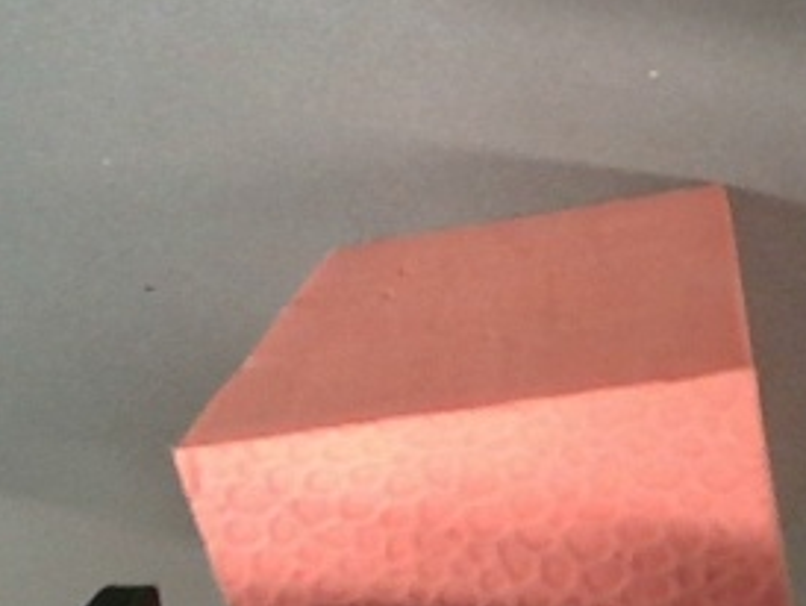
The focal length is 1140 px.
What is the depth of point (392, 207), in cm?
17.0
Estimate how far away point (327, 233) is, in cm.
17.2
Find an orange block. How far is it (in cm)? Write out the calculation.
Position in the image: (480, 475)
Endpoints: (228, 597), (774, 513)
Size in pixels = √((774 - 228)² + (597 - 513)²) = 552 px
Actual size ≈ 5.8 cm
Depth = focal length × actual size / size in pixels = 1140 × 5.8 / 552 = 12.0 cm
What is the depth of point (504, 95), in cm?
16.3
